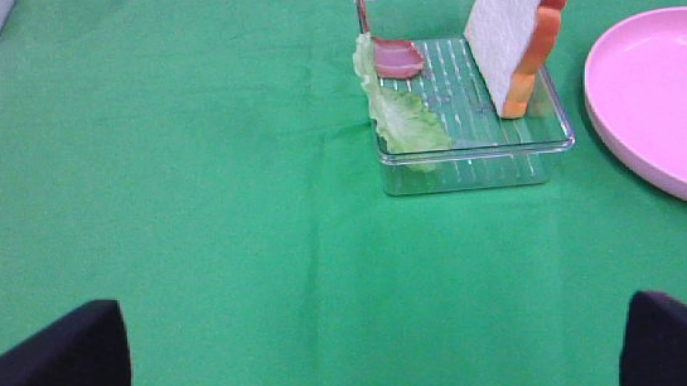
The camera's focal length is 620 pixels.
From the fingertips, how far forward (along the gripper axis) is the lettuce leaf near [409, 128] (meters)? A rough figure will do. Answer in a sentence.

The forward distance from the fingertips along the tool axis to the lettuce leaf near [409, 128] is 0.36 meters.

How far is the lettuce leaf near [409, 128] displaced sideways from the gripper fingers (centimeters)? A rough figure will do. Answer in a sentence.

Relative to the jaws, the side-to-side position of the lettuce leaf near [409, 128] is 3 centimeters right.

